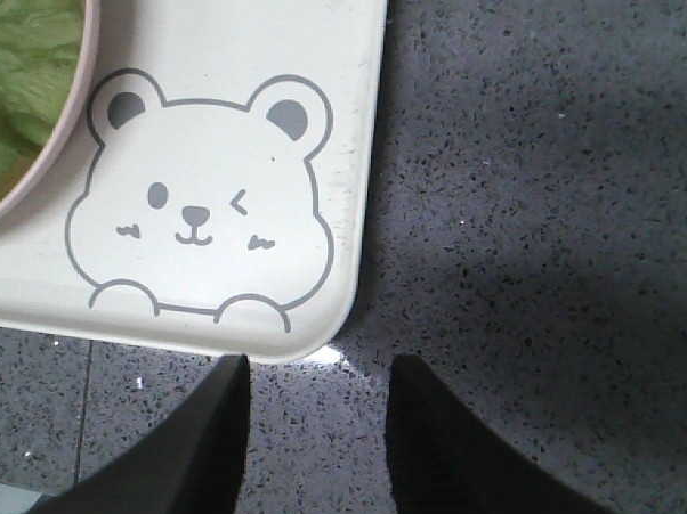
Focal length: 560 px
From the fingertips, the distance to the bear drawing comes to 127 mm.
